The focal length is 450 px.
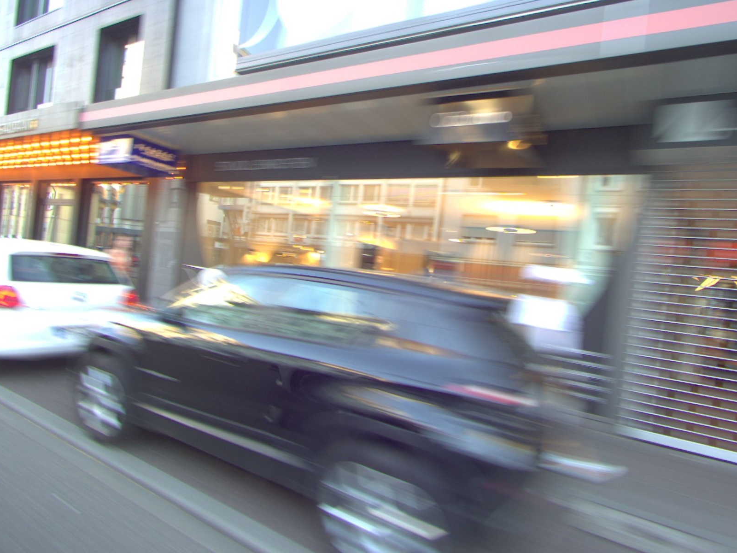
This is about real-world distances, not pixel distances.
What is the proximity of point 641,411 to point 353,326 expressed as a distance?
14.3 ft

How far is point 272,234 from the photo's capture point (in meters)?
12.0

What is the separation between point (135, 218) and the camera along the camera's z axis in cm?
1079

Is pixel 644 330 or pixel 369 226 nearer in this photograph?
pixel 644 330

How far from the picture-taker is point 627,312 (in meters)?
5.16

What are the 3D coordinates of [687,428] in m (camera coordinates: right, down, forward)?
(4.12, 1.89, 5.79)

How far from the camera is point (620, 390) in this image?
5148 millimetres

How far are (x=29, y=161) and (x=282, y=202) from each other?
7261 mm

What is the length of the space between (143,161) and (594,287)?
7.84 m

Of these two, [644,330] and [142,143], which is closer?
[644,330]

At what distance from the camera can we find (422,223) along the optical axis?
39.3 ft

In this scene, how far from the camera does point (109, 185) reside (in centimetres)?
1143

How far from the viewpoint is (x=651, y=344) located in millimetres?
5827

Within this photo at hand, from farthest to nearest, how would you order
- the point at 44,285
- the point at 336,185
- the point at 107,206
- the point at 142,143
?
1. the point at 107,206
2. the point at 142,143
3. the point at 336,185
4. the point at 44,285

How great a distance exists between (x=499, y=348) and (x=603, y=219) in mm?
4134

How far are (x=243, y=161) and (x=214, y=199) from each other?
217 centimetres

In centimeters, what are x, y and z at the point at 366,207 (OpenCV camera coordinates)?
(-4, -153, 1044)

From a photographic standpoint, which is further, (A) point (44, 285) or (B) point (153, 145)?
(B) point (153, 145)

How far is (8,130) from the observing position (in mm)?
9991

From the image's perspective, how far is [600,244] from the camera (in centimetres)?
557

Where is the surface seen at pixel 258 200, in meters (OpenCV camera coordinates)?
(-2.73, -1.83, 11.39)

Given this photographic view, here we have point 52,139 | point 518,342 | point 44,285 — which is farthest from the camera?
point 52,139

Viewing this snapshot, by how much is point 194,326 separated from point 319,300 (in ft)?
2.76
